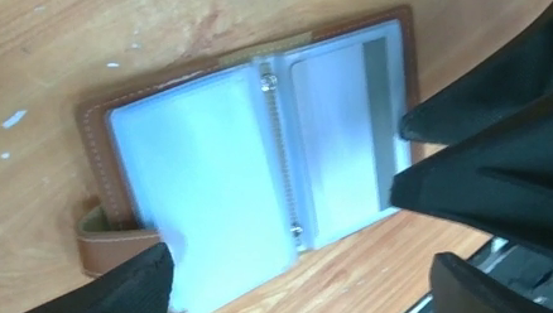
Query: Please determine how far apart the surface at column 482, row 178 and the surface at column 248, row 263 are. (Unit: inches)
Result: roughly 4.2 in
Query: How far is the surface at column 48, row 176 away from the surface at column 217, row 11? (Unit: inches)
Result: roughly 3.5 in
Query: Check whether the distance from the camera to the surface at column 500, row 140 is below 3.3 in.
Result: no
